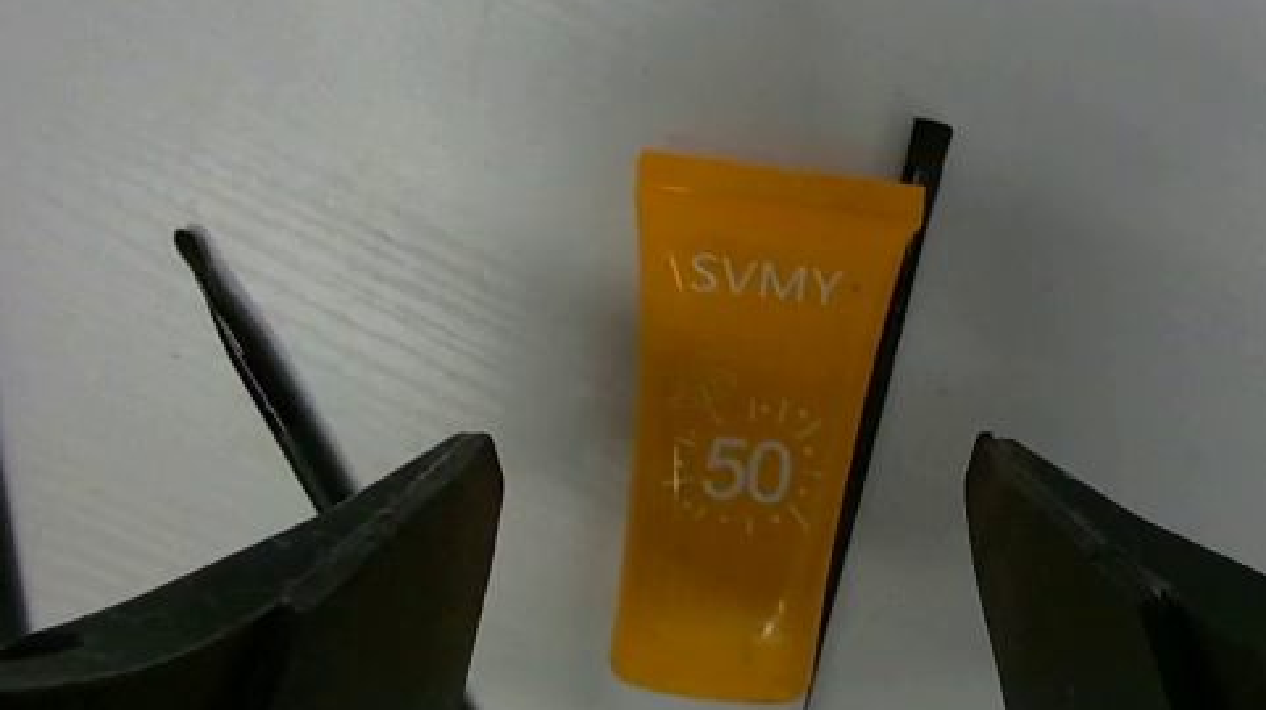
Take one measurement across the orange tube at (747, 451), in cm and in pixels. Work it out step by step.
True span ≈ 8.9 cm
Opposite edges: (717, 699), (782, 171)
Span in pixels = √((782 - 717)² + (699 - 171)²) = 532 px
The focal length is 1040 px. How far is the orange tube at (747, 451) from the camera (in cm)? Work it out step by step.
Depth = focal length · true span / span in pixels = 1040 · 8.9 / 532 = 17.4 cm
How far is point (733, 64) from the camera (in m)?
0.163
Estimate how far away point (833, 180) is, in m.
0.161
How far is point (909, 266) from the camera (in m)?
0.172
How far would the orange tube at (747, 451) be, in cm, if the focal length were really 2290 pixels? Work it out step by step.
Depth = focal length · true span / span in pixels = 2290 · 8.9 / 532 = 38.3 cm
